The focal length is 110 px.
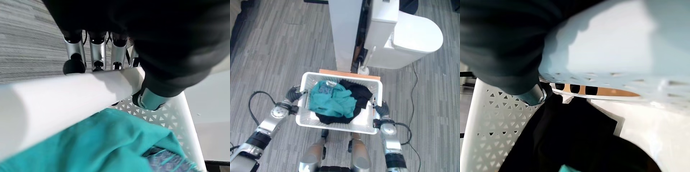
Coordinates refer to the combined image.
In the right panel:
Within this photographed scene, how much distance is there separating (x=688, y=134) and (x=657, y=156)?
1.38 inches

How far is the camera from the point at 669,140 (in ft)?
0.35

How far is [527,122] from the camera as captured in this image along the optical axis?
0.645 feet

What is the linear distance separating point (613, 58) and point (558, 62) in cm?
3.1

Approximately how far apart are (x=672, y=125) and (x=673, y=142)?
16 mm

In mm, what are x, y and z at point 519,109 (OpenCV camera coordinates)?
(-82, 30, 185)

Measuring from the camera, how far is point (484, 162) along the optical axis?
160 millimetres

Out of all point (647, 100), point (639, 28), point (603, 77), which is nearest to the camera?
point (639, 28)

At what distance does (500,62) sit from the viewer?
53 millimetres

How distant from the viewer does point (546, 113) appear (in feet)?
0.67

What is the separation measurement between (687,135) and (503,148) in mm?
226

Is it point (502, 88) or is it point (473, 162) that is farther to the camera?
point (473, 162)

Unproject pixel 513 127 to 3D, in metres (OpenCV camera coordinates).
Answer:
(-0.089, 0.058, 0.183)

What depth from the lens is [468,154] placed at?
0.480 ft

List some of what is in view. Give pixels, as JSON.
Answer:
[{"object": "basket wall", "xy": [499, 118]}]

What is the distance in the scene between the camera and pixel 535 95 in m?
0.10

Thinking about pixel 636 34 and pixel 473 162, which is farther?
pixel 473 162

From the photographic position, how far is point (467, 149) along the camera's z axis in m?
0.15
